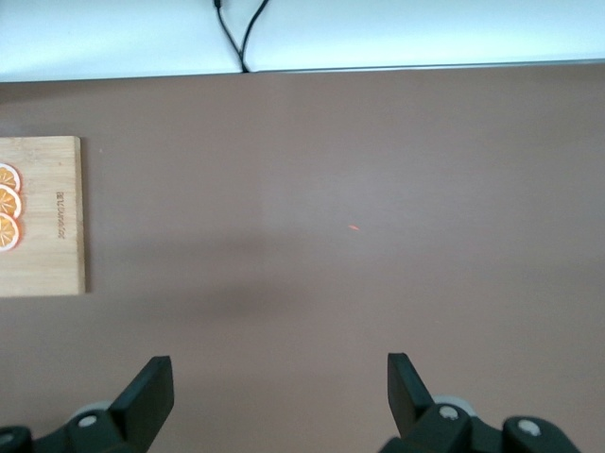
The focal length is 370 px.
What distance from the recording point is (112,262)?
558mm

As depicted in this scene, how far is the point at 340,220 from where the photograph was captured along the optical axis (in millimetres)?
556

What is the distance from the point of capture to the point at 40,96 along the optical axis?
1.820 ft

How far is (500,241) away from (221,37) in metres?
0.524

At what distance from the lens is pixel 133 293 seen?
55.9 cm

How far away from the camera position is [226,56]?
0.550 m

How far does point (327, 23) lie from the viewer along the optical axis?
54.7 cm

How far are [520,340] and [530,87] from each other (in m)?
0.389

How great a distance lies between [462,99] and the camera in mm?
553

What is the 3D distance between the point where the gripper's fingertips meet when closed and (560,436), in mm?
104

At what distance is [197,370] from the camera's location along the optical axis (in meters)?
0.561

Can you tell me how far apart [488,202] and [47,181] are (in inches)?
26.20

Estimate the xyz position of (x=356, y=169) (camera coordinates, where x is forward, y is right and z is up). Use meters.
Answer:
(0.555, 0.079, 0.089)

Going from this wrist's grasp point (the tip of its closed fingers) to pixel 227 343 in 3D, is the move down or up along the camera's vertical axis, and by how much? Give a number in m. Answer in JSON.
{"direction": "down", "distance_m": 0.118}

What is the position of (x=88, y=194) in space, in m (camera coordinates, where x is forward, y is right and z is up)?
(0.556, -0.332, 0.051)

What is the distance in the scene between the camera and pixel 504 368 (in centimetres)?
55.9

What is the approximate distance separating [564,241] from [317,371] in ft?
1.409

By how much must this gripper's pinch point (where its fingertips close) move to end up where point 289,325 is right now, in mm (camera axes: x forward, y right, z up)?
(395, -12, -89)

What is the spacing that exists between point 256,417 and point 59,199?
0.447 meters

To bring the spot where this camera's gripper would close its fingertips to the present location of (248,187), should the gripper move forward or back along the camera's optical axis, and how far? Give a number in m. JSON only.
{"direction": "forward", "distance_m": 0.392}

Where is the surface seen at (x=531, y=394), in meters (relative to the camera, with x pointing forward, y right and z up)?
(0.560, 0.351, -0.259)

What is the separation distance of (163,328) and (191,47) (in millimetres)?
431
